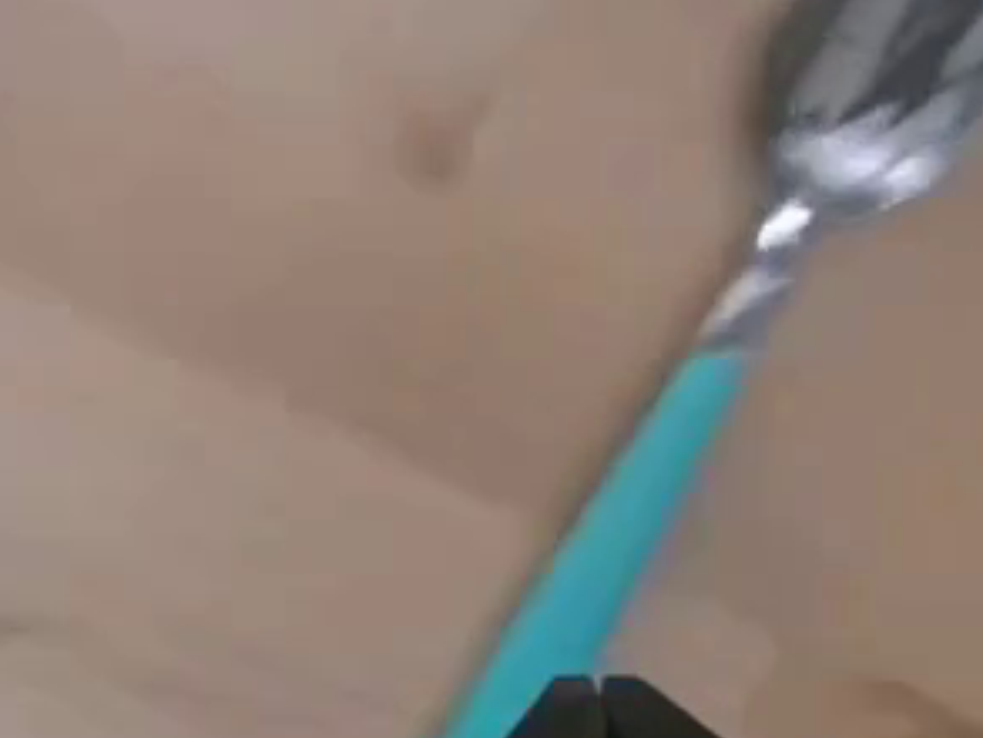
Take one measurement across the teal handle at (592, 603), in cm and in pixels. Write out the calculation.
Real span ≈ 1.8 cm
Endpoints: (545, 575), (620, 620)
Span in the image = √((620 − 545)² + (620 − 575)²) = 87 px
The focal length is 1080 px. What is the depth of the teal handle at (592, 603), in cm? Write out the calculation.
Depth = focal length × real span ÷ span in the image = 1080 × 1.8 ÷ 87 = 22.3 cm
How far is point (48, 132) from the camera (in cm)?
19.2
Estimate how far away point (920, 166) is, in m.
0.193
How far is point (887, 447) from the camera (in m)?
0.208
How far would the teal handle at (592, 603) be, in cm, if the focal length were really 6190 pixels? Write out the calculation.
Depth = focal length × real span ÷ span in the image = 6190 × 1.8 ÷ 87 = 128.1 cm
